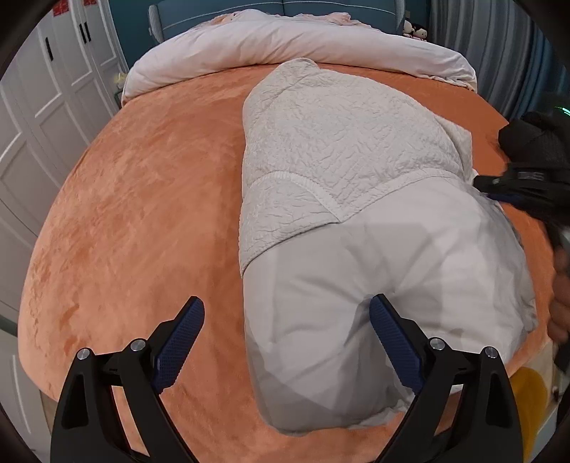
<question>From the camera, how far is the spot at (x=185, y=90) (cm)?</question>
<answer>59.3 cm.</answer>
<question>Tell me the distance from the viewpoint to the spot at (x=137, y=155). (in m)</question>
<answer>0.390 m.</answer>
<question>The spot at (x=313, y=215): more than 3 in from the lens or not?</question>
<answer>Yes.</answer>
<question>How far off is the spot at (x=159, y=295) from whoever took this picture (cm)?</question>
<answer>22.3 cm.</answer>
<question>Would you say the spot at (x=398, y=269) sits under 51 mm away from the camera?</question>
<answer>No.</answer>
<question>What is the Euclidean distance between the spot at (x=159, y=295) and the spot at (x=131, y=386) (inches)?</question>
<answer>8.2 in.</answer>
